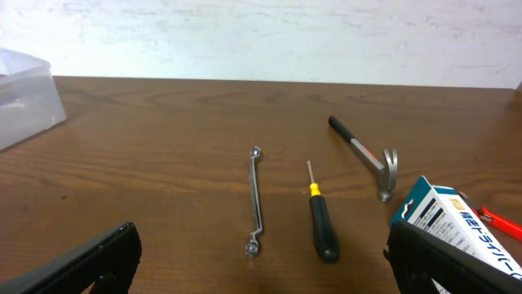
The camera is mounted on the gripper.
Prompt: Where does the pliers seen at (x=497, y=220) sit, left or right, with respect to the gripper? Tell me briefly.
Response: From what I can see, right.

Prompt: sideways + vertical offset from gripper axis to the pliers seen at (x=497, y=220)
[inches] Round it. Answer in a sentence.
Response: It's 10 in to the right and 5 in down in the gripper's frame.

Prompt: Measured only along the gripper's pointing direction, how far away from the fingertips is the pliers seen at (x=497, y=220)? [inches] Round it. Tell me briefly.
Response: About 6 in, forward only.

